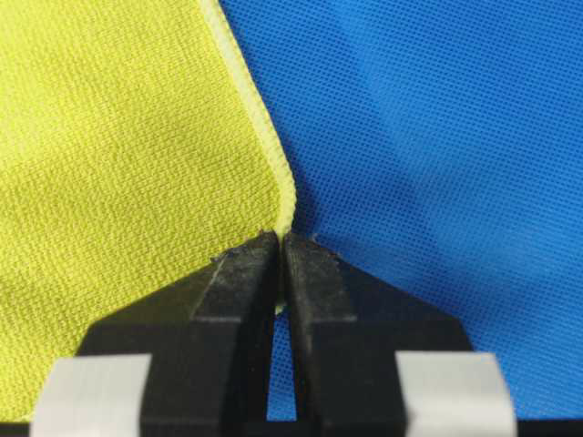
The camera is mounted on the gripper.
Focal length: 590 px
Input: What's the depth to the towel seen at [118, 155]? Use cm. Round it. Digits only.
Output: 16
Input: Which one's further back, pixel [569, 301] or pixel [315, 357]?
Output: pixel [569, 301]
Input: how far is the towel seen at [118, 155] from pixel [107, 420] in real life
Use cm. Round it. Digits only.
Output: 10
Input: Can you tell how much farther the camera is from pixel [325, 84] than from pixel [107, 420]? Use cm. Round it. Digits only.
Output: 10
Input: Pixel [476, 398]: more than 6 cm from the lens or not?
Output: Yes
Input: Say how far pixel [344, 113] is from pixel [569, 301]. Use cm. Round it. Digits only.
Output: 8
Input: Compute the norm of the vector from pixel [476, 398] to pixel [315, 357]. Use cm. Round it. Digits only.
Output: 2
